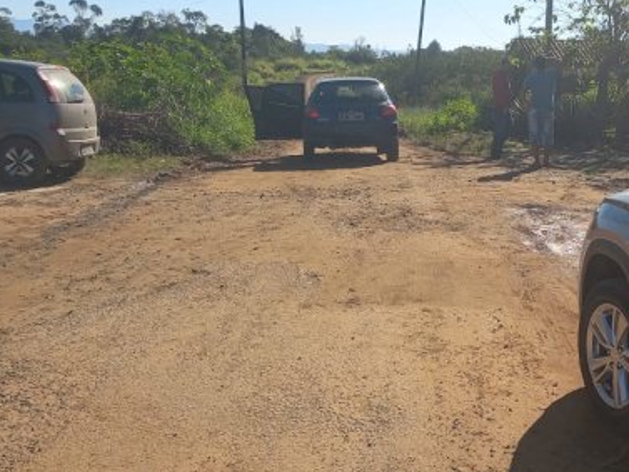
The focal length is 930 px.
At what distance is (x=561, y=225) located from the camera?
9.68 meters

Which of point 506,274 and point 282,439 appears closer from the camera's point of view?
point 282,439

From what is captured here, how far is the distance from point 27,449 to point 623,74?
711 inches

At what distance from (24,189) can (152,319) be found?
23.2ft

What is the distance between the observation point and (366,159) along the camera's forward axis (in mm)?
17374

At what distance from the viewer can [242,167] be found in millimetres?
16068

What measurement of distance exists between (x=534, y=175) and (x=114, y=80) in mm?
8498

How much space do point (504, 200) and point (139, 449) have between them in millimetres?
8071

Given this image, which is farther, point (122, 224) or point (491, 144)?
point (491, 144)

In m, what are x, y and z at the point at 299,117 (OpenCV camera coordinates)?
(-0.33, -2.60, 20.37)

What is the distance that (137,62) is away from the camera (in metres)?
18.1

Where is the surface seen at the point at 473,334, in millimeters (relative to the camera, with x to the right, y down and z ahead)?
(995, 616, 5838)

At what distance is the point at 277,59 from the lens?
78.2m

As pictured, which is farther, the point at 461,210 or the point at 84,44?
the point at 84,44

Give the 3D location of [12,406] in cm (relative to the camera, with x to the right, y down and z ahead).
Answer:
(-147, 83, 463)

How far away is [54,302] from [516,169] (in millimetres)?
10376

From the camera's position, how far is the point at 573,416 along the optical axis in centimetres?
449

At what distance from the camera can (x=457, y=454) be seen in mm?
4064

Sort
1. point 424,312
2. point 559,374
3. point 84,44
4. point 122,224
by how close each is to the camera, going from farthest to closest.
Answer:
1. point 84,44
2. point 122,224
3. point 424,312
4. point 559,374

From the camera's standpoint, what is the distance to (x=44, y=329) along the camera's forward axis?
19.5 feet

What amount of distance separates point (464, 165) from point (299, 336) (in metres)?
10.9

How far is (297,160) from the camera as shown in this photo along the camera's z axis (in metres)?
17.1

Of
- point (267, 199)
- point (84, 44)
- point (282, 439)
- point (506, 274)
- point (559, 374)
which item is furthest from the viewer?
point (84, 44)
